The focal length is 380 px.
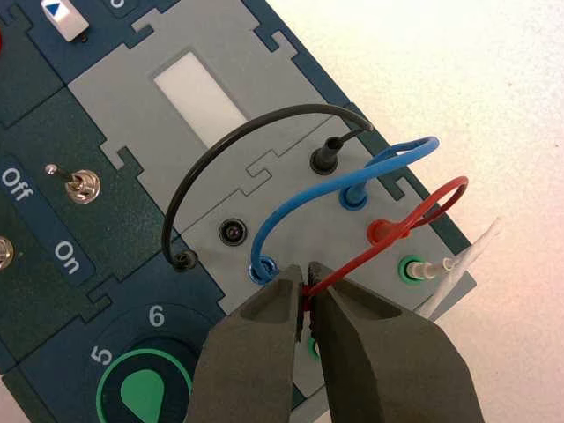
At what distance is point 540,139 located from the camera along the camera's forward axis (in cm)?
27.5

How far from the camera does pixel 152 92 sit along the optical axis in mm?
192

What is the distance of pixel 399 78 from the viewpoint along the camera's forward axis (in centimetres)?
28.0

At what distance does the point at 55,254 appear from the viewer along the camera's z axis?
0.602 ft

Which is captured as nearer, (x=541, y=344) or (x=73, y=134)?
(x=73, y=134)

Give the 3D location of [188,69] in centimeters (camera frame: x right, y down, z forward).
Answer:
(-4.9, -7.4, 19.3)

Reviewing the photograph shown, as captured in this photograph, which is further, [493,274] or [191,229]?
[493,274]

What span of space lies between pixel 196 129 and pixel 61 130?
0.069 meters

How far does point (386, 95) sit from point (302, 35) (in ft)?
0.256

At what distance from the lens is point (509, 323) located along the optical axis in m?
0.262

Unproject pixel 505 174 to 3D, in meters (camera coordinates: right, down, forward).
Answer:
(0.163, -0.027, 0.272)

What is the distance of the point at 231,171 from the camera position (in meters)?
0.187

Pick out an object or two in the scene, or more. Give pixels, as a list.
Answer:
- red wire (367,255)

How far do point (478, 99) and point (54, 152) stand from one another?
0.925ft

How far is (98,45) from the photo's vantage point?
194mm

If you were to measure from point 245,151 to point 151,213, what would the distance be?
0.184 feet

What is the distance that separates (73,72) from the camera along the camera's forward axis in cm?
19.3
